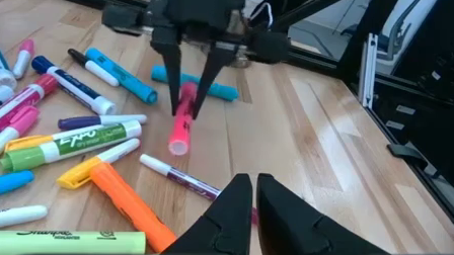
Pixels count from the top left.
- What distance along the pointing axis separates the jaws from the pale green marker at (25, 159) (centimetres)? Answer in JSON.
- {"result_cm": 12.9}
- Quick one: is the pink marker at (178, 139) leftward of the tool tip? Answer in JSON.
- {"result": true}
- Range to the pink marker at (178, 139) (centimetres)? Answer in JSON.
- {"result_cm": 29.7}
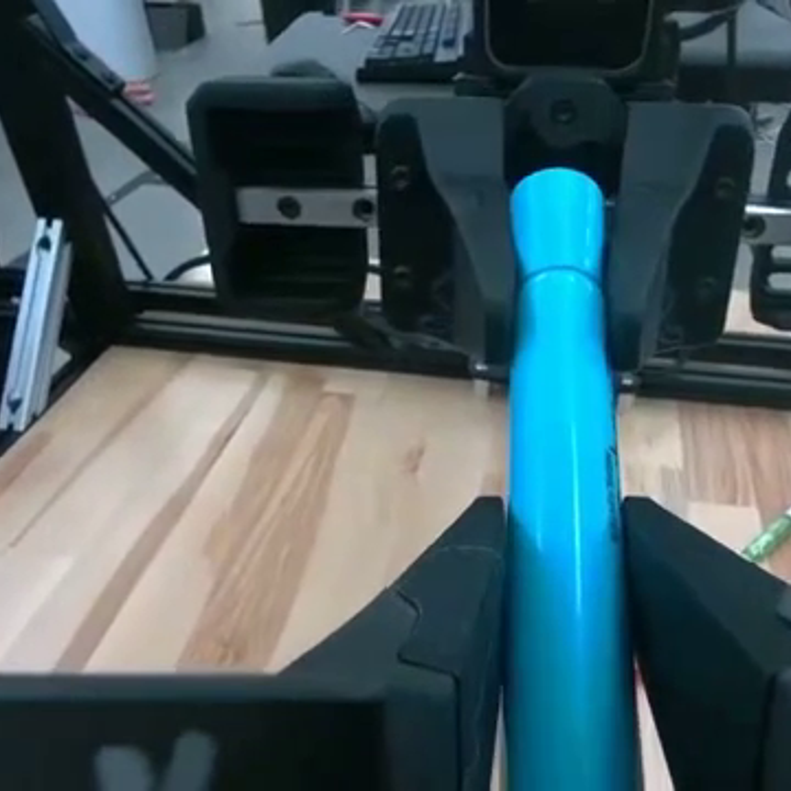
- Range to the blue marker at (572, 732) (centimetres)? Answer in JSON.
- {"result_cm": 8.3}
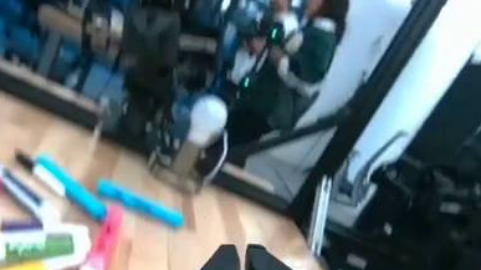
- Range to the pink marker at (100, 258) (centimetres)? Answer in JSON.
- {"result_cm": 38.4}
